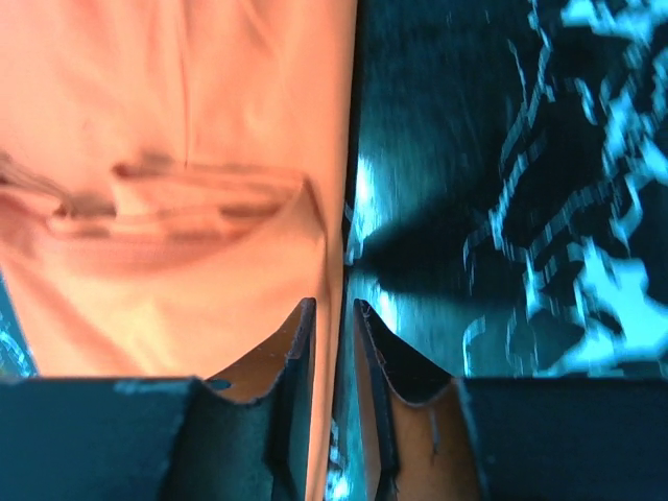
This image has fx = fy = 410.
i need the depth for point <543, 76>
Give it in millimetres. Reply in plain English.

Measured from the camera, point <543, 76> is 109 millimetres away.

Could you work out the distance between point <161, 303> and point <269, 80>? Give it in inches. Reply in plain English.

Point <161, 303> and point <269, 80> sit about 4.7 inches from each other.

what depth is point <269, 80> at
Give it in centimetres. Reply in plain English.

From the lens, point <269, 80> is about 13.9 centimetres away.

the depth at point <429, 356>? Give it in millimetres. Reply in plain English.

Looking through the camera, point <429, 356> is about 160 millimetres away.

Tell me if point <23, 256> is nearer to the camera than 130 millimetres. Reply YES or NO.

NO

